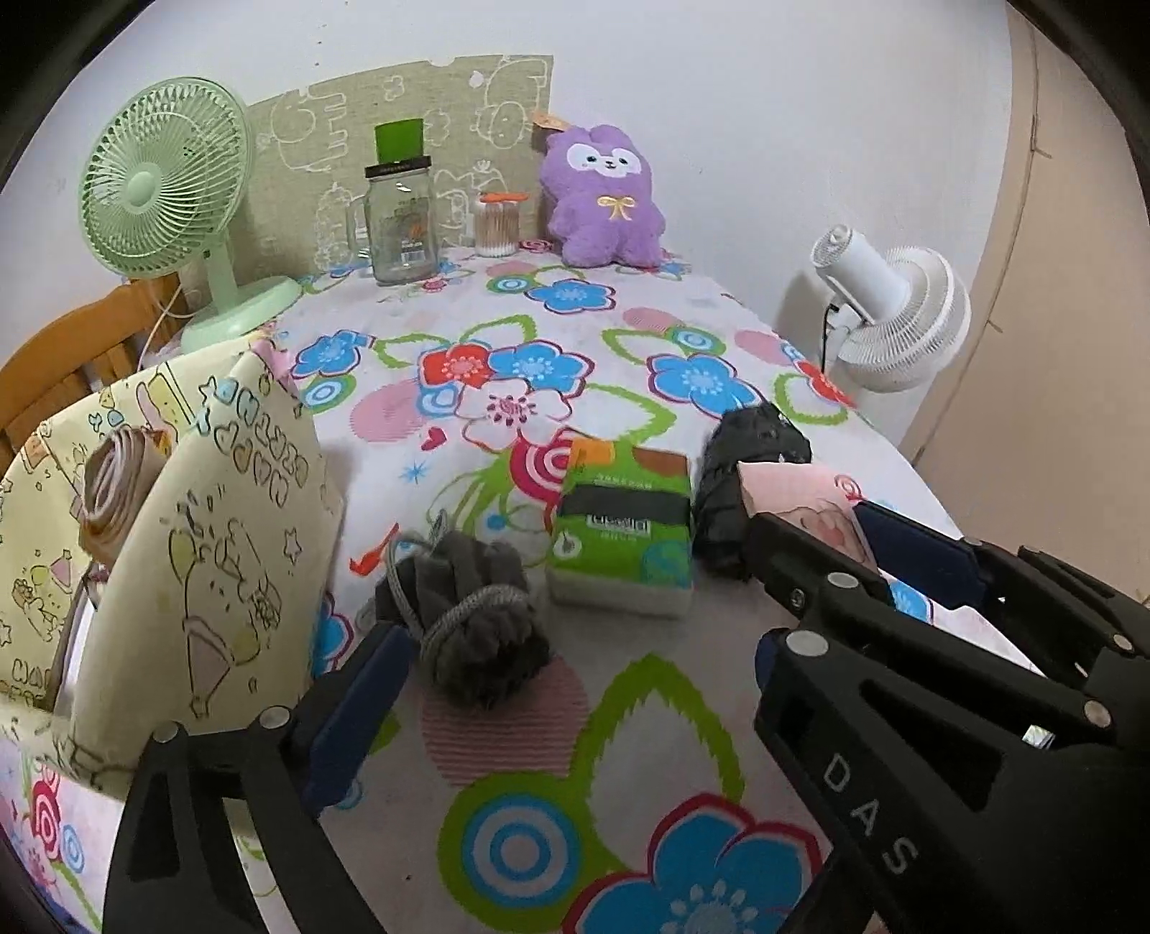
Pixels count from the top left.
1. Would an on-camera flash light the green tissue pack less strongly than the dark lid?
no
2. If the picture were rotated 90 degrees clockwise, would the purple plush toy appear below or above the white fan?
above
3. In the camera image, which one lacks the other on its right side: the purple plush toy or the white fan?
the white fan
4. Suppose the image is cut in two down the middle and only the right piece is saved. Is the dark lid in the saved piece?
no
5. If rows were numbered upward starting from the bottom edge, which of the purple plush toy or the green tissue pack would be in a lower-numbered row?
the green tissue pack
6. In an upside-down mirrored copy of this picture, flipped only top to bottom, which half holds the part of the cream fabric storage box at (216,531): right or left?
left
